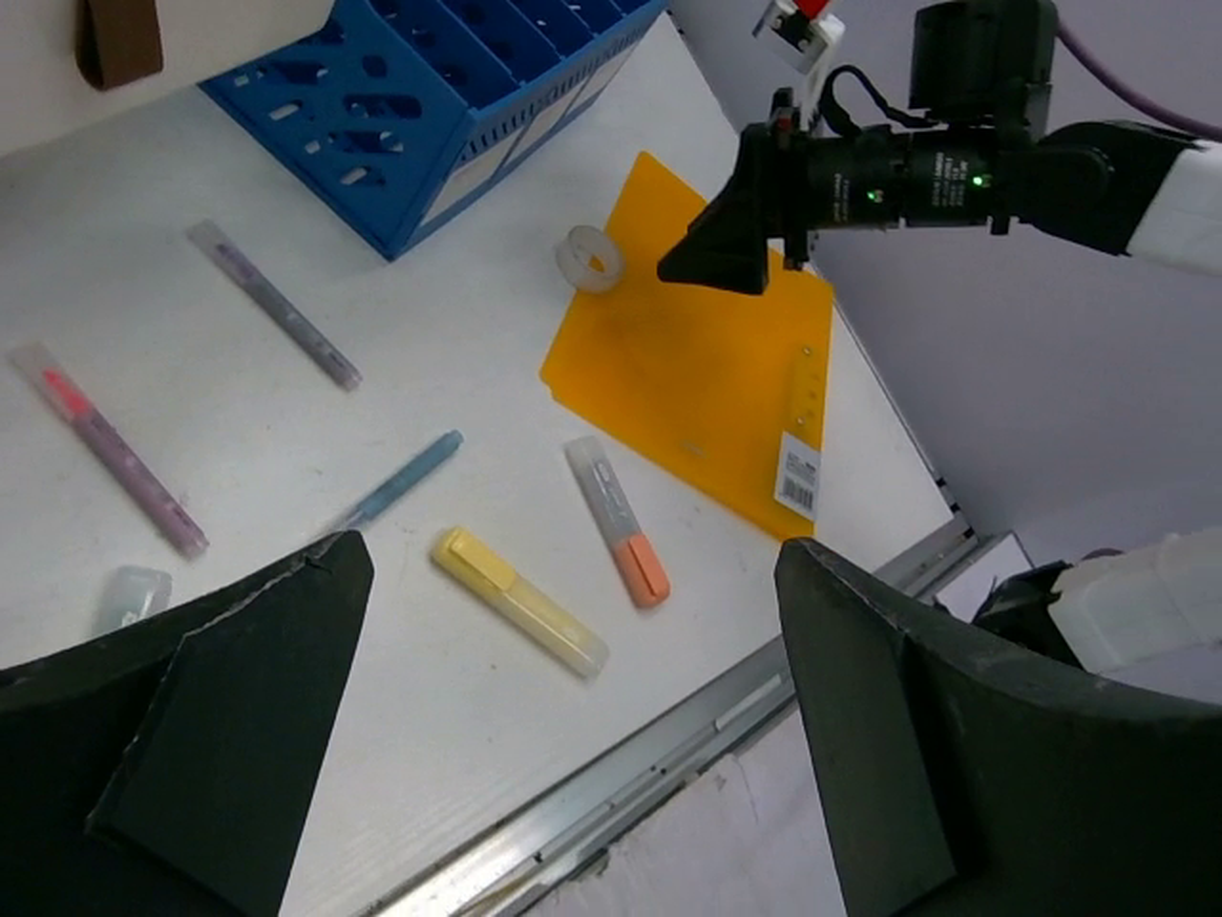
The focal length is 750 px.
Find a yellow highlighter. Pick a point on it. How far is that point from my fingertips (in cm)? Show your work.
Where the fingertips would meet: at (569, 550), depth ≈ 14.9 cm
Yellow highlighter: at (461, 553), depth ≈ 40.6 cm
Ahead = object depth - fingertip depth = 40.6 - 14.9 = 25.7 cm
Right of the fingertips ≈ -6.8 cm
Down from the fingertips ≈ 3.0 cm
Total distance = sqrt(ahead^2 + right^2 + down^2) = sqrt(25.7^2 + (-6.8)^2 + 3.0^2) = 26.8 cm
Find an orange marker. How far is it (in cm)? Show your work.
Location: (634, 554)
Opposite edges: (580, 440), (658, 605)
Apparent size = sqrt((658 - 580)^2 + (605 - 440)^2) = 183 px
Physical size ≈ 11.7 cm
Distance from the camera = focal length * physical size / apparent size = 750 * 11.7 / 183 = 48.0 cm
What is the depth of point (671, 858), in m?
0.416
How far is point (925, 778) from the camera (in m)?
0.082
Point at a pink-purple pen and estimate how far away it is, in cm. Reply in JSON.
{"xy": [31, 358], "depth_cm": 33.7}
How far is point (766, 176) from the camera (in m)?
0.447
